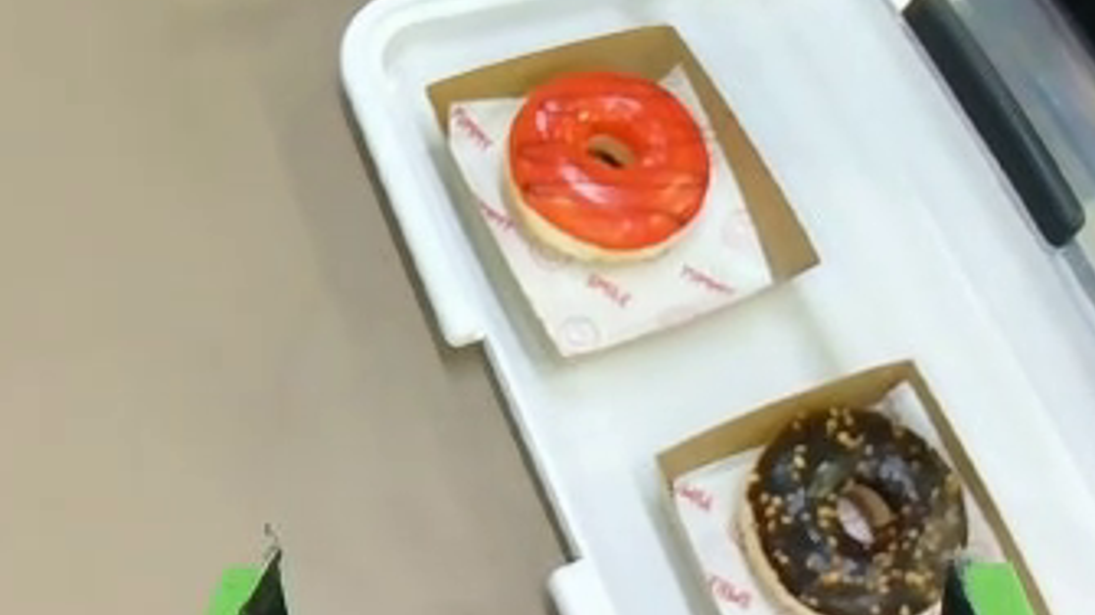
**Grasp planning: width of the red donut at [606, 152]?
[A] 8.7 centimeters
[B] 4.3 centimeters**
[A] 8.7 centimeters

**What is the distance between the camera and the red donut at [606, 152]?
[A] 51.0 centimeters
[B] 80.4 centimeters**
[A] 51.0 centimeters

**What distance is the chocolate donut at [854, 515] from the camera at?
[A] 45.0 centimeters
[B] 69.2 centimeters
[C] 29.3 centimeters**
[A] 45.0 centimeters

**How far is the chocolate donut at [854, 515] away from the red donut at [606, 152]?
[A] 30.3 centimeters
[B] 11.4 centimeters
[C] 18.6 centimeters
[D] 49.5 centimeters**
[C] 18.6 centimeters

